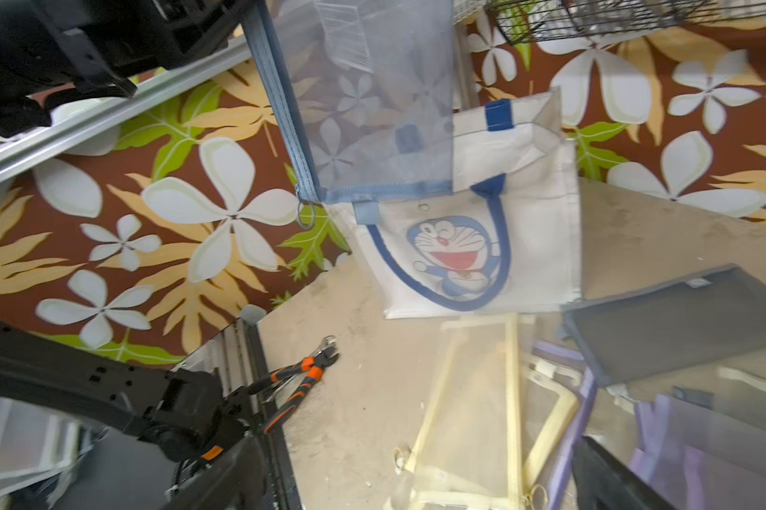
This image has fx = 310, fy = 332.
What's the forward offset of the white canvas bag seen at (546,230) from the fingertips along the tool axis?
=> approx. 29.7 centimetres
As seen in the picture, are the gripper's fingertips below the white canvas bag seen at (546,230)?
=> yes
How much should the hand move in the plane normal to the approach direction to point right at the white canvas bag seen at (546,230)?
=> right: 15.4 centimetres, down: 3.3 centimetres
